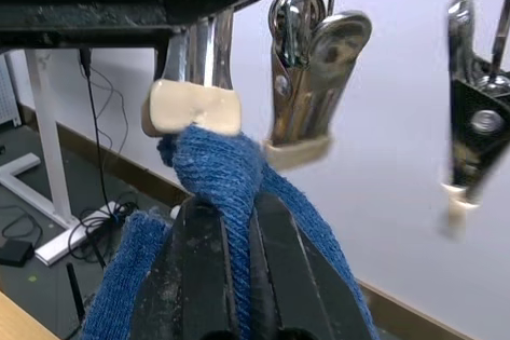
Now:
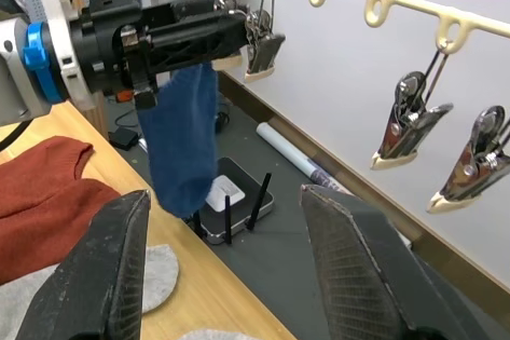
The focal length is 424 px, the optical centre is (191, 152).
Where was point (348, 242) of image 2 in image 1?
on the gripper
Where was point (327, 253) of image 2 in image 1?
on the gripper
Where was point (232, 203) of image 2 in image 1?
hidden
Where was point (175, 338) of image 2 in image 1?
out of view
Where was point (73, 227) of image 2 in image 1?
out of view
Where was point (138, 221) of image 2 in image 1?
on the gripper
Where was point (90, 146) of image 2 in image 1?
out of view
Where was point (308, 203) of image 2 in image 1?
on the gripper
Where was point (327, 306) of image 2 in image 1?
on the gripper
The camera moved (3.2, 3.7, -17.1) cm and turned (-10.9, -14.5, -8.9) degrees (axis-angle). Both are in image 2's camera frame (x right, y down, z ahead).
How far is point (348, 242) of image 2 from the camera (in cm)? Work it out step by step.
Match in image 1: it moves with the camera, so can't triangulate
Estimated depth ≈ 7.6 cm
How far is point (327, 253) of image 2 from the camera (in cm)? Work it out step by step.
Match in image 1: it moves with the camera, so can't triangulate
Estimated depth ≈ 8.8 cm
